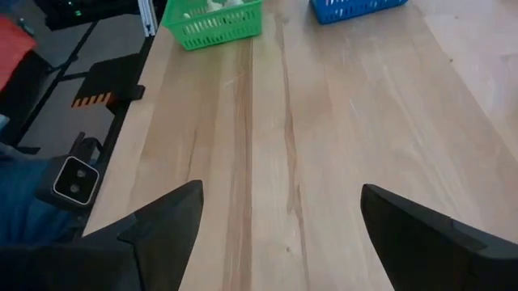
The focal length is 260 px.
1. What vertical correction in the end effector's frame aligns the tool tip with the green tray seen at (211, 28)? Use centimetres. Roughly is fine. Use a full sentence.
In the gripper frame, the vertical correction needed to align with the green tray seen at (211, 28) is 8 cm up.
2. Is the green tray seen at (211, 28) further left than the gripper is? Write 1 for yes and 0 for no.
1
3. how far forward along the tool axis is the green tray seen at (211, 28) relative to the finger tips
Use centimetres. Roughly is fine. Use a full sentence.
Along the tool axis, the green tray seen at (211, 28) sits beyond the tool tip by 33 cm.
